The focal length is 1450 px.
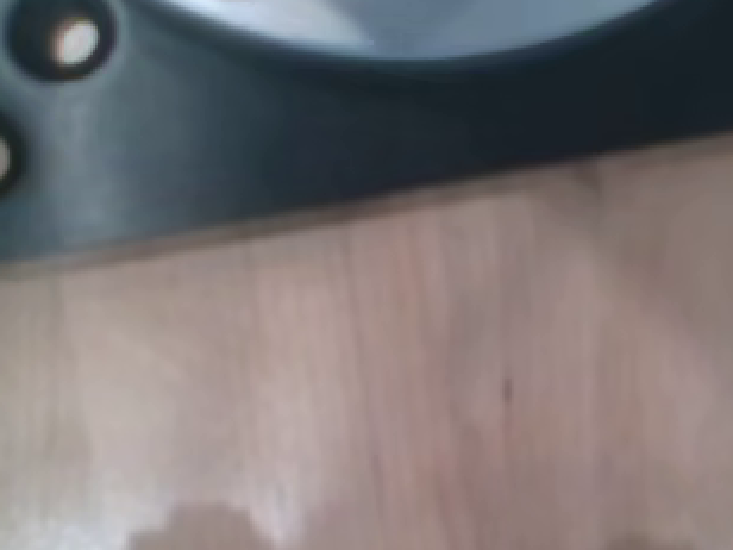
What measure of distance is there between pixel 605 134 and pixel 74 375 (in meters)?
0.068

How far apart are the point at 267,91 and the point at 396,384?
0.040 meters

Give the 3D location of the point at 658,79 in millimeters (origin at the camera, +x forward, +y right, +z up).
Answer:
(155, 31, 21)

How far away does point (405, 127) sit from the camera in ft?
0.528

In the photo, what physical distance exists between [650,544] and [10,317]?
0.263 feet

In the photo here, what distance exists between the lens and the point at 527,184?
174 mm

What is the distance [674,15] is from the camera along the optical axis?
15.4cm

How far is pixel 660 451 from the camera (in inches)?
6.72

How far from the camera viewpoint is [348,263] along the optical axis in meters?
0.175

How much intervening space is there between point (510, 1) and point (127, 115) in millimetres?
49

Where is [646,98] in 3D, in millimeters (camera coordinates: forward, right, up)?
(157, 31, 19)

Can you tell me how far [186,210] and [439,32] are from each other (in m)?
0.039

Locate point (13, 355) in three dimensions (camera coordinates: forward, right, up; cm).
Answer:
(17.7, -4.1, -0.9)

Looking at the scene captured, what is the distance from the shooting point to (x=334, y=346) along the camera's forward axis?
0.174 m

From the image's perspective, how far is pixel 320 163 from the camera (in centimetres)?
17.2

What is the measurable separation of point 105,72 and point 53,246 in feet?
0.069

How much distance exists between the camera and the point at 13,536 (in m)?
0.176

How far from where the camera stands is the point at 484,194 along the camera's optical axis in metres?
0.174
